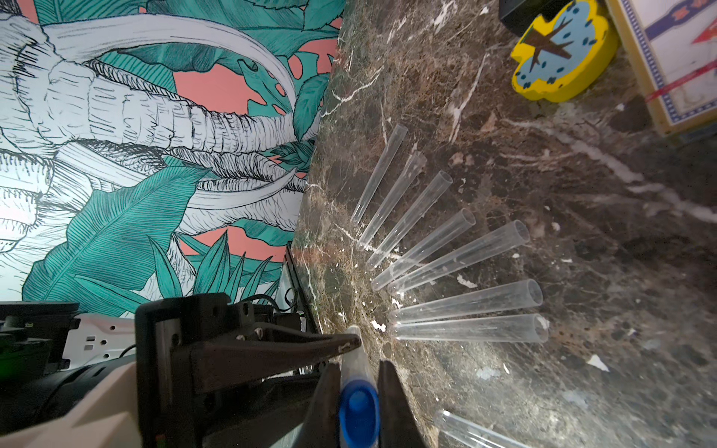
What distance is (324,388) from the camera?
0.255 feet

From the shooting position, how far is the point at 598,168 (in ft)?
0.456

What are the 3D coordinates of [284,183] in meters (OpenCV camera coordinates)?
(-0.200, -0.122, 0.709)

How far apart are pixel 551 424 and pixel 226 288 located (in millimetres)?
792

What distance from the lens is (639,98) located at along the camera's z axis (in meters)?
0.128

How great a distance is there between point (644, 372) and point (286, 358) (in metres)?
0.168

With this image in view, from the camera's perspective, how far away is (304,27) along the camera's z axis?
0.598 meters

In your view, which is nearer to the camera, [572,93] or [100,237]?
[572,93]

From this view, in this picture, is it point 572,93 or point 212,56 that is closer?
point 572,93

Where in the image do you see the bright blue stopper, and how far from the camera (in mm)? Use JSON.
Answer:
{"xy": [359, 413], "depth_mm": 82}

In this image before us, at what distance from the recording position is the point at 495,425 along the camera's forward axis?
170mm

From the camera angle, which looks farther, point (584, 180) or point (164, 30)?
point (164, 30)

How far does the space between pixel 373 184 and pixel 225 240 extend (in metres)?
0.530

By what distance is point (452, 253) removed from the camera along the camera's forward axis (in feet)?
0.706

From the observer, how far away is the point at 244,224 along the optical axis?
0.706m

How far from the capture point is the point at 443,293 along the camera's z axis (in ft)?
0.735

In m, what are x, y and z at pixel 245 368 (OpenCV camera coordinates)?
(-0.053, 0.062, 0.120)

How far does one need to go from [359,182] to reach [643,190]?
31.2cm
